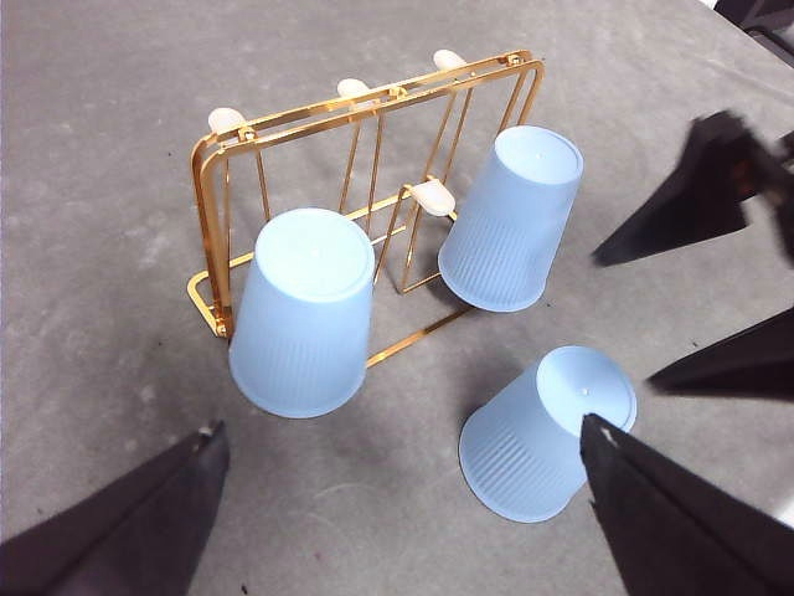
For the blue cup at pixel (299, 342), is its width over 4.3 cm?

Yep

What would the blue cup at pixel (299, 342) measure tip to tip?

11.8 cm

